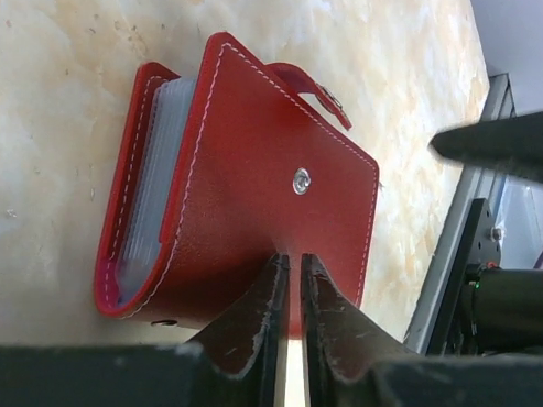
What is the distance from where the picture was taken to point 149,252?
4.68 inches

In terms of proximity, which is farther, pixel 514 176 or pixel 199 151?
pixel 514 176

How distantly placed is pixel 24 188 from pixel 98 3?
5.4cm

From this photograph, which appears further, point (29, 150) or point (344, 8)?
point (344, 8)

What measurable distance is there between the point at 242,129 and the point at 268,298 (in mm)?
48

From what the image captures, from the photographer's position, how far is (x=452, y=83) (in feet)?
1.23

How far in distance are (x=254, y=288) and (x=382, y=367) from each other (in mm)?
81

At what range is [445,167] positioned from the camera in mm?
350

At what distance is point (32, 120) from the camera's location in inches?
4.49

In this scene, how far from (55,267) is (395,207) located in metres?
0.20

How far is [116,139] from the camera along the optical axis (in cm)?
13.2

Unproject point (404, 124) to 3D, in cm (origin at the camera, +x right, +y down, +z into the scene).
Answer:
(8.3, -4.9, 29.3)

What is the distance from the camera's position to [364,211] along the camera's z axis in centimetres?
18.3

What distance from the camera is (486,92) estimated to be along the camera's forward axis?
1.515 ft

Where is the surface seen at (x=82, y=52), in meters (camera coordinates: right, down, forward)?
(-0.049, -0.039, 0.125)

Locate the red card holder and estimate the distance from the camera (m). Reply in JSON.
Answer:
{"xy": [248, 193], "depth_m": 0.132}

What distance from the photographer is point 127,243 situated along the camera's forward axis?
0.409 feet

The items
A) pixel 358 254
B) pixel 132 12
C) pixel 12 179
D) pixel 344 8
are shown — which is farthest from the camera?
pixel 344 8
